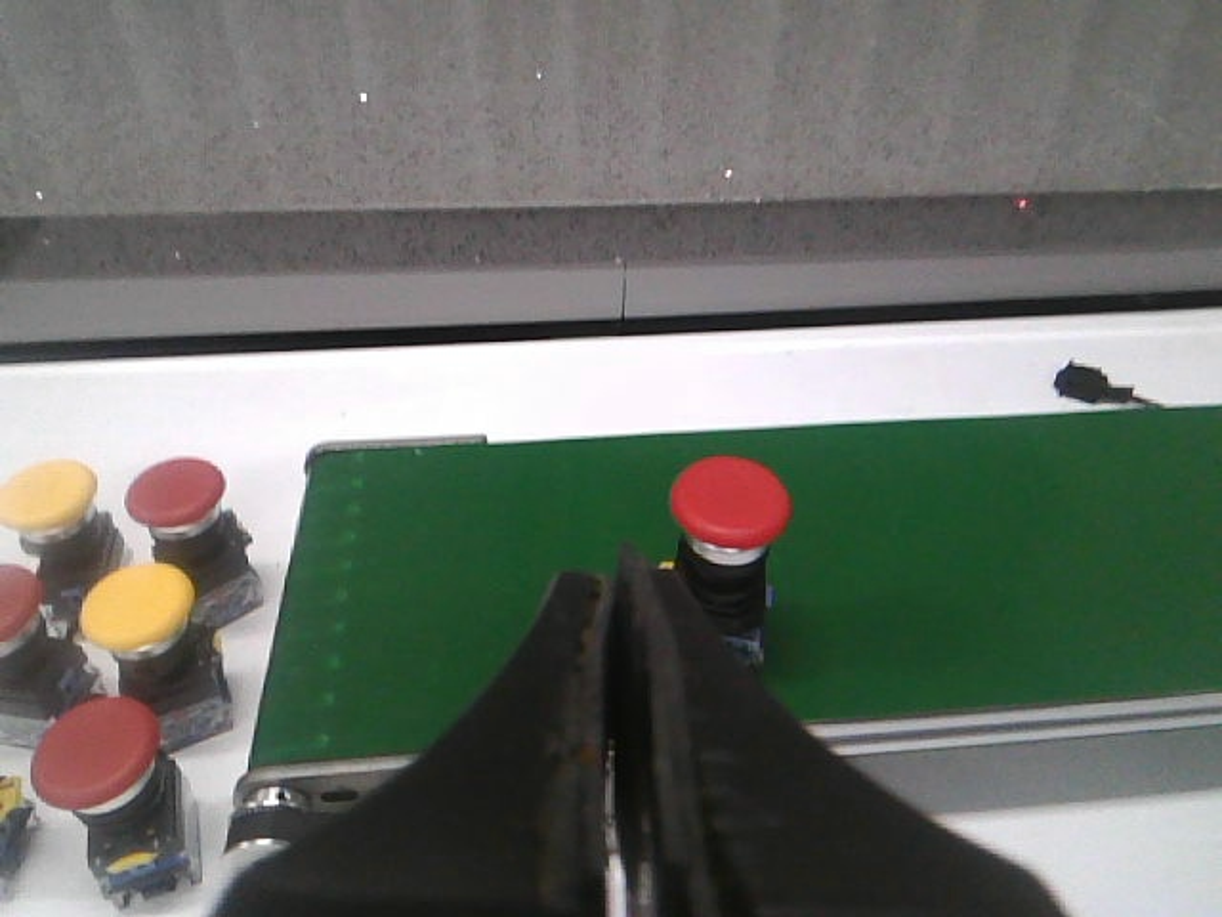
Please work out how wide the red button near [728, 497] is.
0.038 m
